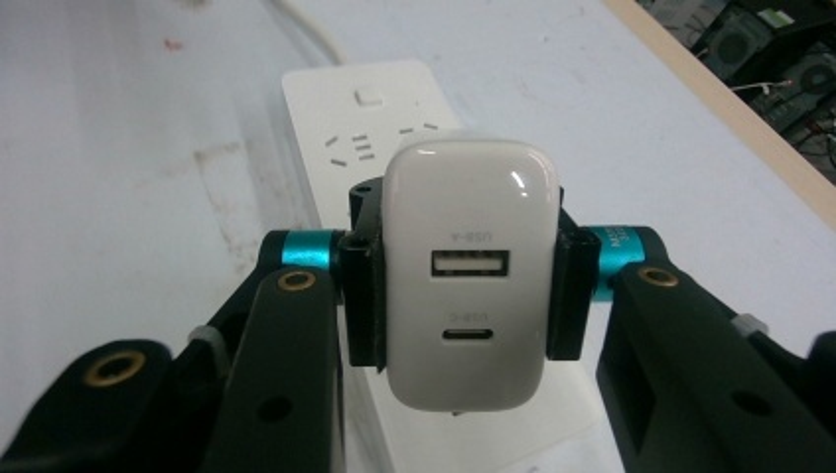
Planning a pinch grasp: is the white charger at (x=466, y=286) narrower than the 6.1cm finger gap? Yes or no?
Yes
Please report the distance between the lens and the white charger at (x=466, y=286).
Approximately 9.0cm
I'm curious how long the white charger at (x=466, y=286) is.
Approximately 6.0cm
